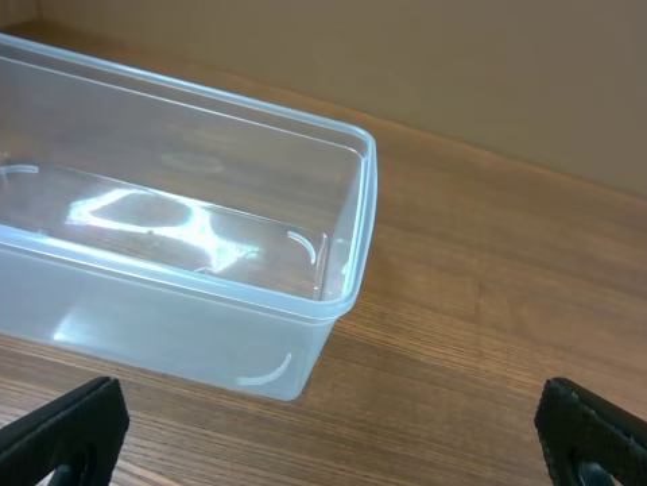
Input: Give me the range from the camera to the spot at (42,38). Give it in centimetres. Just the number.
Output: 57.7
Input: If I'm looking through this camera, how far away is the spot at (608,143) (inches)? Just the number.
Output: 21.9
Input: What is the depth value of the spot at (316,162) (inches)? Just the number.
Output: 13.0
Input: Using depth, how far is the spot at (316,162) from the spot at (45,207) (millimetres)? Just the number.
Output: 207
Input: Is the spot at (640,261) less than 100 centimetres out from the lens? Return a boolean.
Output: True
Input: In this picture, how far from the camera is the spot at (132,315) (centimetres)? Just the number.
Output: 20.9
